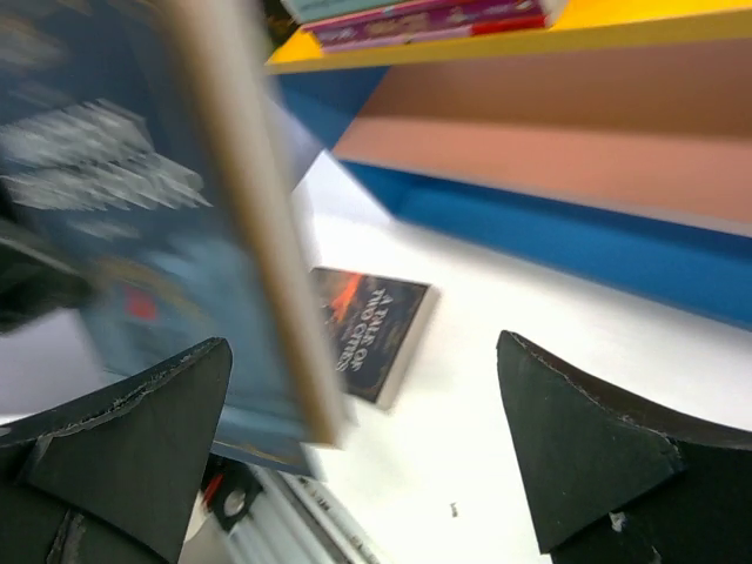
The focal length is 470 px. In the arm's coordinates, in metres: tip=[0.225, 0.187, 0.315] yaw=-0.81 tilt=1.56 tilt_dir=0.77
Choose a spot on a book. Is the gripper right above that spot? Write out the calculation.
Book: at (377, 316)
Where the gripper would land: (600, 519)
Error right in the image ≈ -0.175 m
Error up in the image ≈ 0.234 m
Image right, in the arm's axes = (cos(yaw), sin(yaw)) = (cos(-0.81), sin(-0.81)) = (0.689, -0.724)
Image up, in the arm's axes = (-sin(yaw), cos(yaw)) = (0.724, 0.689)
Move = error right × image right + error up × image up = -0.175 × (0.689, -0.724) + 0.234 × (0.724, 0.689) = (0.049, 0.288) m
Goal = tip + move = (0.225, 0.187) + (0.049, 0.288) = (0.274, 0.475) m
Distance to move = √(0.049² + 0.288²) = 0.292 m
Lined up (within 0.02 m)? 0.292 ≥ 0.02, so no
